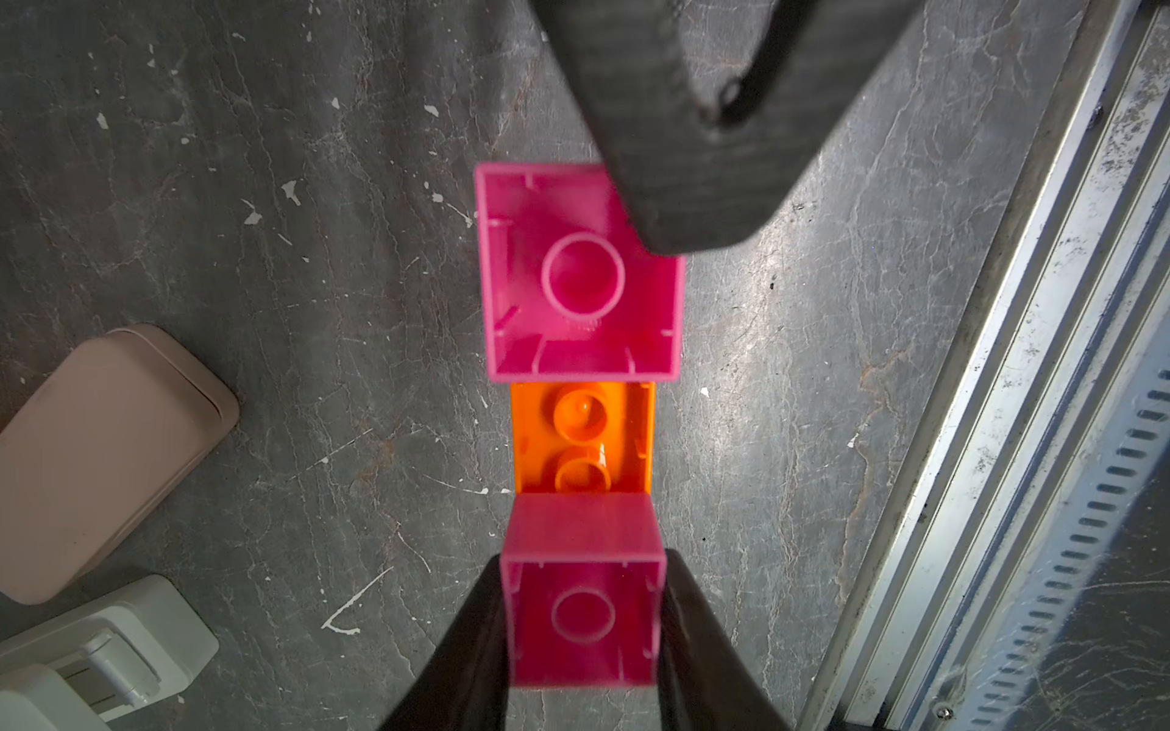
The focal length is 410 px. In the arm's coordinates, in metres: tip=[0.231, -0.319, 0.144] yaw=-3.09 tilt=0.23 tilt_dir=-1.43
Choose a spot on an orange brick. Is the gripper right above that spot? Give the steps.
Orange brick: at (582, 427)
Where the gripper would land: (583, 581)
Error right in the image ~ 0.000 m
Error up in the image ~ 0.034 m
Image right, in the arm's axes = (cos(yaw), sin(yaw)) = (cos(-3.09), sin(-3.09)) = (-0.999, -0.052)
Image up, in the arm's axes = (-sin(yaw), cos(yaw)) = (0.052, -0.999)
Move = error right * image right + error up * image up = 0.000 * (-0.999, -0.052) + 0.034 * (0.052, -0.999) = (0.002, -0.034) m
Target = tip + move = (0.231, -0.319) + (0.002, -0.034) = (0.233, -0.353) m
Length of the move = sqrt(0.002**2 + (-0.034)**2) = 0.034 m
Lined up (within 0.02 m)? 0.034 >= 0.02, so no
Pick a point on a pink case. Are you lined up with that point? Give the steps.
Pink case: at (582, 559)
Where the gripper would land: (583, 581)
Error right in the image ~ 0.000 m
Error up in the image ~ 0.016 m
Image right, in the arm's axes = (cos(yaw), sin(yaw)) = (cos(-3.09), sin(-3.09)) = (-0.999, -0.052)
Image up, in the arm's axes = (-sin(yaw), cos(yaw)) = (0.052, -0.999)
Move = error right * image right + error up * image up = 0.000 * (-0.999, -0.052) + 0.016 * (0.052, -0.999) = (0.001, -0.016) m
Target = tip + move = (0.231, -0.319) + (0.001, -0.016) = (0.232, -0.335) m
Length of the move = sqrt(0.001**2 + (-0.016)**2) = 0.016 m
Lined up (within 0.02 m)? 0.016 < 0.02, so yes
